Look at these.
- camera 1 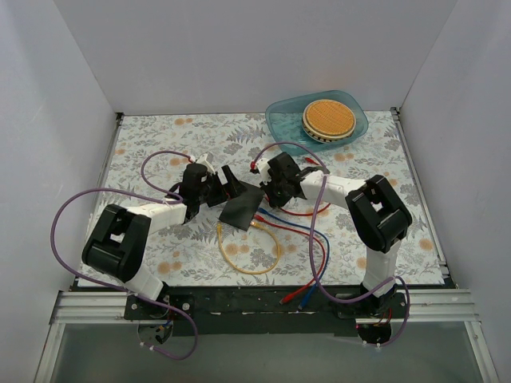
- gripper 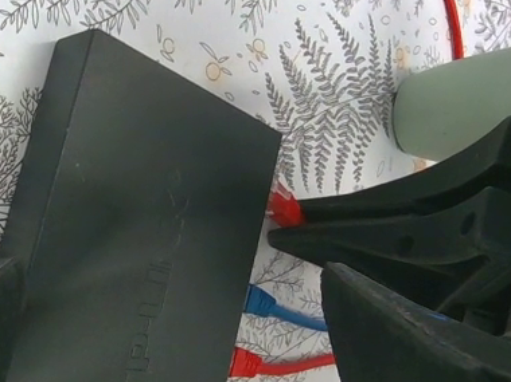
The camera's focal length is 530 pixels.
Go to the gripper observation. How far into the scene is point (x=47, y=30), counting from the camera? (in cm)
It's about 17.2 centimetres away.

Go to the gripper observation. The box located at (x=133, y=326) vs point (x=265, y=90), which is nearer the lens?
the box located at (x=133, y=326)

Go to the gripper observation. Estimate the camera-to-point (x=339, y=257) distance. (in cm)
The camera is 24.6 centimetres from point (x=339, y=257).

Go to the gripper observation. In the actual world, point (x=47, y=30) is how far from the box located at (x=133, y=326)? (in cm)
The distance is about 10.6 centimetres.

